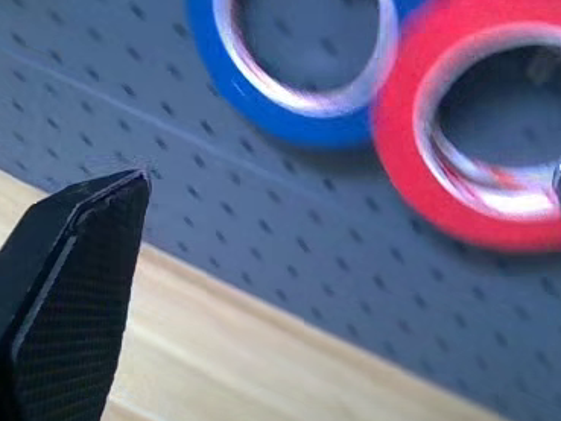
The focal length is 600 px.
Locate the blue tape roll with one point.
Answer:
[300,11]

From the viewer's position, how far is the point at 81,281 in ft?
0.247

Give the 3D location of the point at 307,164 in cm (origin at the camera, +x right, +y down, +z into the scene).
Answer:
(1.3, -2.2, 28.3)

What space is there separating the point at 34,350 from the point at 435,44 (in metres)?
0.159

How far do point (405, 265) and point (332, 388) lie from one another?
9.1 centimetres

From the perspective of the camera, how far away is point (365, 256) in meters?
0.316

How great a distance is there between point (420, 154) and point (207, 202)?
0.156 m

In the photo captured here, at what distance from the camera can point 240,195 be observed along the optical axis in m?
0.322

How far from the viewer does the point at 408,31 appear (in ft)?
0.640

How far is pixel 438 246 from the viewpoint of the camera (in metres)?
0.285

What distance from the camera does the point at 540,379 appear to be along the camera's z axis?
0.328 metres

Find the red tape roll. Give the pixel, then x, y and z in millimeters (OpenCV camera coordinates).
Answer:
(534, 104), at (87, -36, 200)

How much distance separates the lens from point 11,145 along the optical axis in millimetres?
385

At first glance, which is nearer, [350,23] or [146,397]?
[350,23]

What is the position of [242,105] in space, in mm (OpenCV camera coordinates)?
(-16, -45, 256)

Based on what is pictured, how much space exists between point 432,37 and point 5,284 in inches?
6.18

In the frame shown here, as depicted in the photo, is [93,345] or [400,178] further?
[400,178]

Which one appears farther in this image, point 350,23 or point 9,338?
point 350,23

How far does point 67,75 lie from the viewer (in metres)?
0.319
